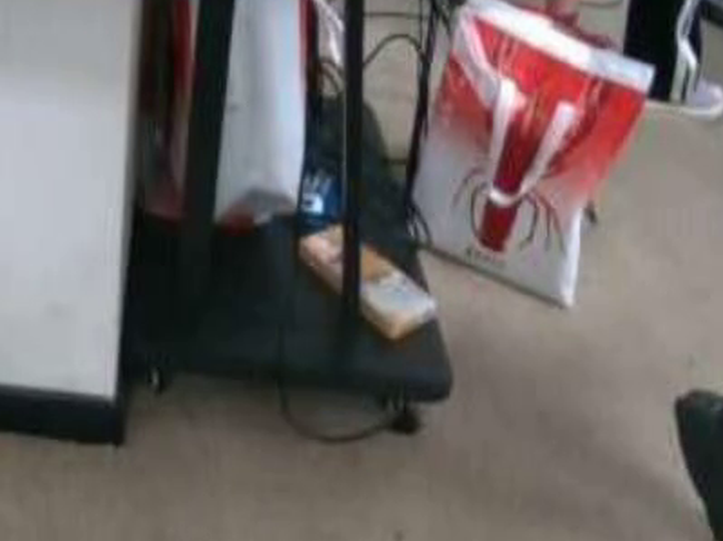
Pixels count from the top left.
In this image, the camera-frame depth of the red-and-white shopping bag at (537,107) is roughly 127 centimeters.
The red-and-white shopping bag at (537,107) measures 26 centimeters across.
